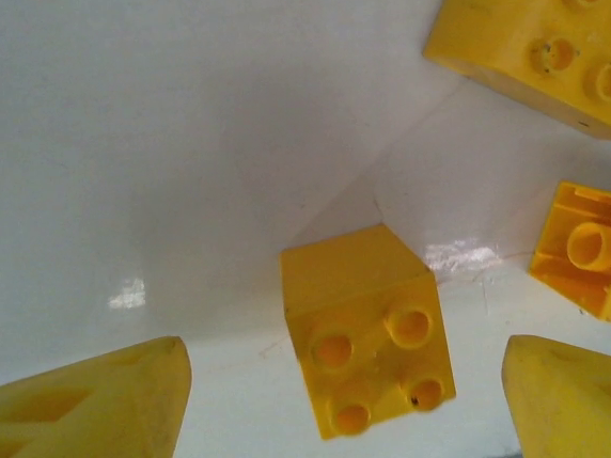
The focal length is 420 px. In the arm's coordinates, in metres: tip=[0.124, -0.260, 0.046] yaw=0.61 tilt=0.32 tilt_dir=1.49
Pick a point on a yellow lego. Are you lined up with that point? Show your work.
Yellow lego: pixel (360, 297)
Where the gripper would land: (345, 357)
Error right in the picture: about 0.003 m
Error up in the picture: about 0.018 m
Picture right, in the arm's axes = (cos(yaw), sin(yaw)) = (cos(0.61), sin(0.61)) = (0.820, 0.573)
Picture up, in the arm's axes = (-sin(yaw), cos(yaw)) = (-0.573, 0.820)
Move = error right * picture right + error up * picture up = 0.003 * (0.820, 0.573) + 0.018 * (-0.573, 0.820) = (-0.008, 0.016) m
Target = tip + move = (0.124, -0.260) + (-0.008, 0.016) = (0.116, -0.244) m
Length of the move = sqrt((-0.008)^2 + 0.016^2) = 0.018 m
Lined up (within 0.02 m)? 0.018 < 0.02, so yes
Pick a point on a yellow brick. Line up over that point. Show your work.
Yellow brick: pixel (607, 247)
Where the gripper would land: (345, 357)
Error right in the picture: about 0.072 m
Error up in the picture: about 0.018 m
Picture right, in the arm's axes = (cos(yaw), sin(yaw)) = (cos(0.61), sin(0.61)) = (0.820, 0.573)
Picture up, in the arm's axes = (-sin(yaw), cos(yaw)) = (-0.573, 0.820)
Move = error right * picture right + error up * picture up = 0.072 * (0.820, 0.573) + 0.018 * (-0.573, 0.820) = (0.049, 0.056) m
Target = tip + move = (0.124, -0.260) + (0.049, 0.056) = (0.173, -0.204) m
Length of the move = sqrt(0.049^2 + 0.056^2) = 0.074 m
Lined up already (within 0.02 m)? 0.074 >= 0.02, so no
